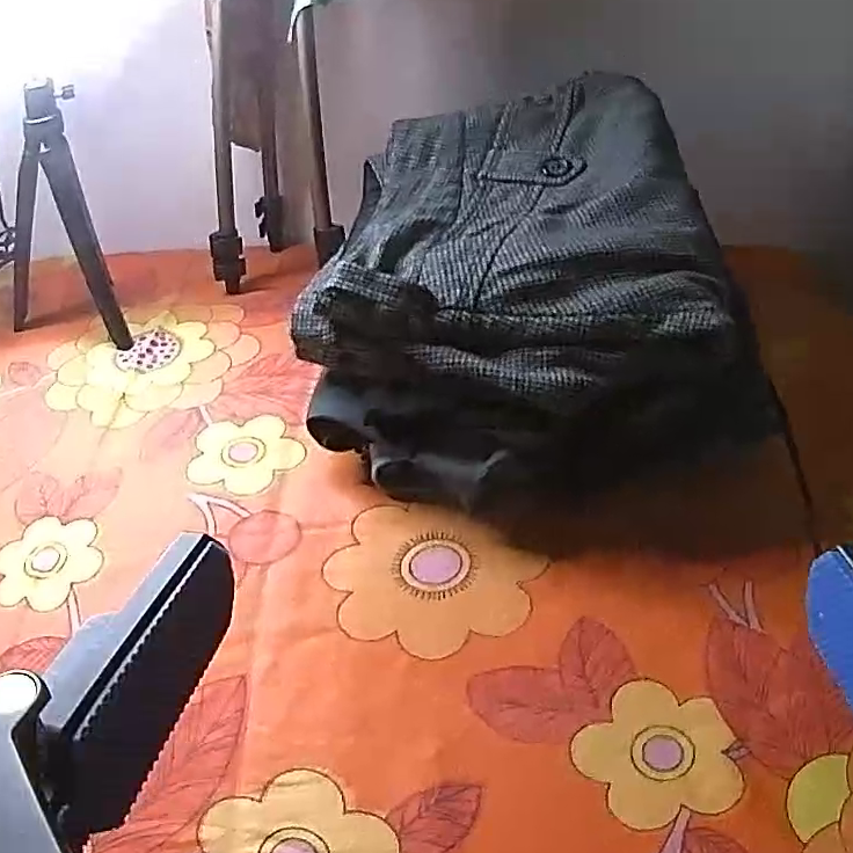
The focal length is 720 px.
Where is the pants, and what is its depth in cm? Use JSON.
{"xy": [524, 297], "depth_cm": 34.3}
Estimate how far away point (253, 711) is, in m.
0.26
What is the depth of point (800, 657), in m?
0.28
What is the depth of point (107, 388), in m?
0.43
